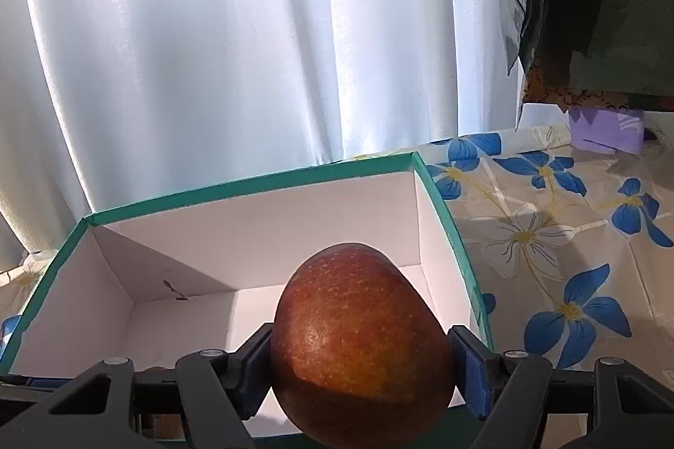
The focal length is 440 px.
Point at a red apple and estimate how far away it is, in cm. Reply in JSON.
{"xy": [358, 351], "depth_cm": 10.3}
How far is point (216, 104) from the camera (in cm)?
48.4
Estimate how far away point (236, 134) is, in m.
0.52
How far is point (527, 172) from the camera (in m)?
0.46
